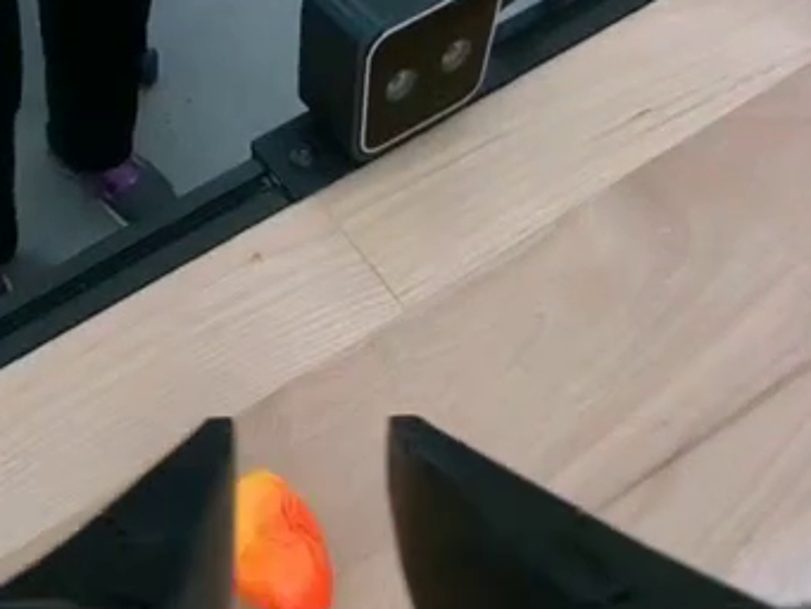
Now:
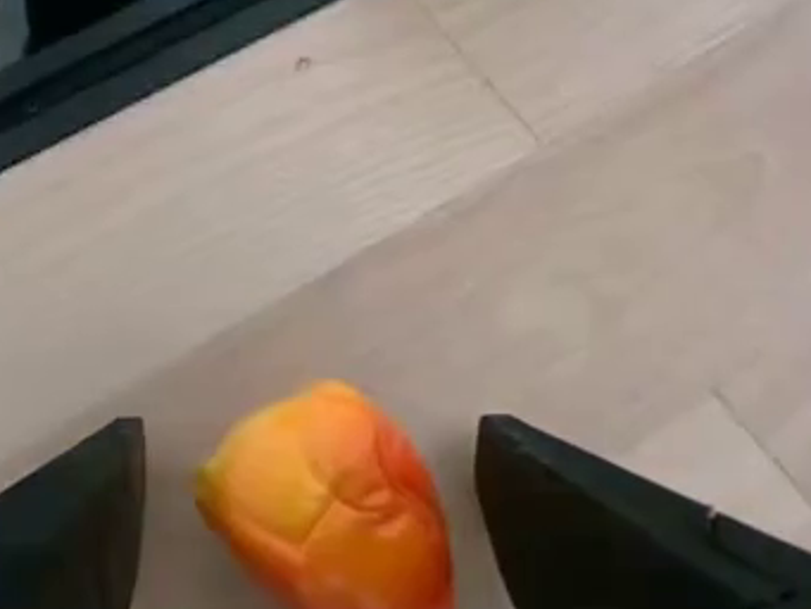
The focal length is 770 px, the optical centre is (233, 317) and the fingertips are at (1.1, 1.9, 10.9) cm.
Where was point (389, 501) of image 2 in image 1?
[289, 537]
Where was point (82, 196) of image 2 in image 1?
[112, 349]
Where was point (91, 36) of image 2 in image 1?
[118, 239]
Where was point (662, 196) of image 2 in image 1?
[479, 342]
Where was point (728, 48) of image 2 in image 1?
[526, 244]
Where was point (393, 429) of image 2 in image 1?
[294, 498]
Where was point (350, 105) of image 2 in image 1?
[285, 285]
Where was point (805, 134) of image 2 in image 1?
[572, 300]
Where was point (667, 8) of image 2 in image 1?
[489, 216]
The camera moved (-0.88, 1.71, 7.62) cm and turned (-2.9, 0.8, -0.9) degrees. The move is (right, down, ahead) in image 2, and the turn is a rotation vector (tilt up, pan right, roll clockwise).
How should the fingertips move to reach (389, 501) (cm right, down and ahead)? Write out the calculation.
Match in image 1: (289, 537)
Lens distortion: small
Corrected for the turn = (289, 537) rotated by (2.9, -0.8, 0.9) degrees = (274, 496)
Shift in x = 274 − 389 = -115 px
Pixels from centre = 274 − 233 = 41 px
Depth = (focal length × move right − pixels from centre × move ahead) / shift = (770 × (-0.88) − 41 × 7.62) / (-115) = (-677.6 − 312.42) / (-115) = -990.02 / (-115) = 8.6 cm
Right of the camera = (x − centre x) × depth / focal length = (389 − 233) × 8.6 / 770 = 1.7 cm
Down from the camera = (y − centre y) × depth / focal length = (501 − 317) × 8.6 / 770 = 2.1 cm
From the fingertips = (right, down, depth) − fingertips = (1.7, 2.1, 8.6) − (1.1, 1.9, 10.9) = (0.6, 0.2, -2.3) cm
Between the fingers? yes
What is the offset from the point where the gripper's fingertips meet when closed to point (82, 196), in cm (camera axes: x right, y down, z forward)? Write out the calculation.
Match in image 1: (112, 349)
Lens distortion: small
Corrected for the turn = (112, 349) rotated by (2.9, -0.8, 0.9) degrees = (101, 308)
Shift in y = 308 − 196 = 112 px
Pixels from centre = 308 − 317 = -9 px
Depth = (focal length × move down − pixels from centre × move ahead) / shift = (770 × 1.71 − (-9) × 7.62) / 112 = (1316.7 − (-68.58)) / 112 = 1385.28 / 112 = 12.4 cm
Right of the camera = (x − centre x) × depth / focal length = (82 − 233) × 12.4 / 770 = -2.4 cm
Down from the camera = (y − centre y) × depth / focal length = (196 − 317) × 12.4 / 770 = -1.9 cm
From the fingertips = (right, down, depth) − fingertips = (-2.4, -1.9, 12.4) − (1.1, 1.9, 10.9) = (-3.5, -3.8, 1.5) cm
Between the fingers? no
